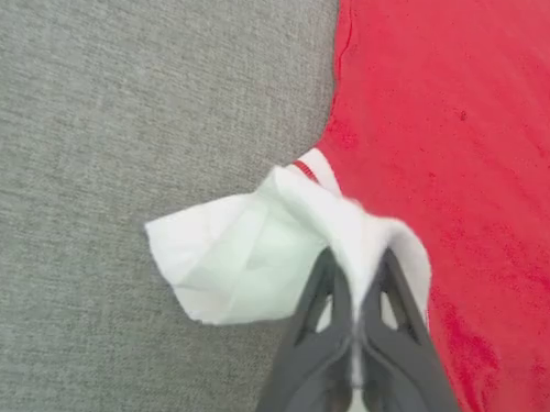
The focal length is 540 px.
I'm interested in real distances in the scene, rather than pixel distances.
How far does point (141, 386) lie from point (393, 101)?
152mm

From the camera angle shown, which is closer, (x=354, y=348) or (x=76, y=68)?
(x=354, y=348)

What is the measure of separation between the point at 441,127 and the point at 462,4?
0.328ft

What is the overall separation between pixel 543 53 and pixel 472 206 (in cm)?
15.5

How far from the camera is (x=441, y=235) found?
23.2 cm

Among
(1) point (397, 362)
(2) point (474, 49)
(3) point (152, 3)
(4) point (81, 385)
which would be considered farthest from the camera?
(2) point (474, 49)

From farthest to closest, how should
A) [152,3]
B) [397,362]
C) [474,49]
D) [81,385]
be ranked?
[474,49]
[152,3]
[81,385]
[397,362]

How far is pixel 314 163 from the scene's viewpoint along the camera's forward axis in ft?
0.653

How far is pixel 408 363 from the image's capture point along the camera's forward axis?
0.239 feet

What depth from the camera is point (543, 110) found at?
30.8 centimetres

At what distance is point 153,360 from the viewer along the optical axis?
177 millimetres

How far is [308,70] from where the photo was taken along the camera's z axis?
0.227 m

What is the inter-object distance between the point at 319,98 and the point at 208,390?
11.9 centimetres

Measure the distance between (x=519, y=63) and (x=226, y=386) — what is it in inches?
9.99

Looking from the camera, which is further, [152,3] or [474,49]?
[474,49]

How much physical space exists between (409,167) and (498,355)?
0.090 m

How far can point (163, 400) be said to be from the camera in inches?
6.97

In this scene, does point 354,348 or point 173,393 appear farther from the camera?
point 173,393

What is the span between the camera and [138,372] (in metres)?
0.174

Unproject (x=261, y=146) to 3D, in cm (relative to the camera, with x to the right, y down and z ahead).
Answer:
(-0.5, -2.2, 20.6)

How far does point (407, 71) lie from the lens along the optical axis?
252 millimetres

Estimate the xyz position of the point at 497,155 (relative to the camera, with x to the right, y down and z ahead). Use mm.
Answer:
(115, -26, 269)

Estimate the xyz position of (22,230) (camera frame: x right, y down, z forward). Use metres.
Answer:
(-0.069, 0.006, 0.166)
